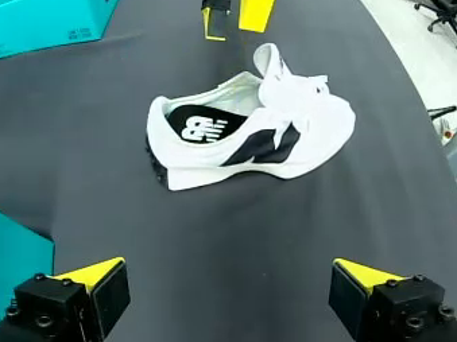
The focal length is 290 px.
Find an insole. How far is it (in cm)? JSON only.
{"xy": [198, 123], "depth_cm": 33.7}
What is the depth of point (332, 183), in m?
0.39
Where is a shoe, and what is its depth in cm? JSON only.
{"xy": [279, 125], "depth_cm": 33.1}
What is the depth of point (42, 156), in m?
0.37
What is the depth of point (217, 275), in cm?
31.6
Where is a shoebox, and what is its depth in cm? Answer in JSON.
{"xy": [58, 0], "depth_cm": 39.7}
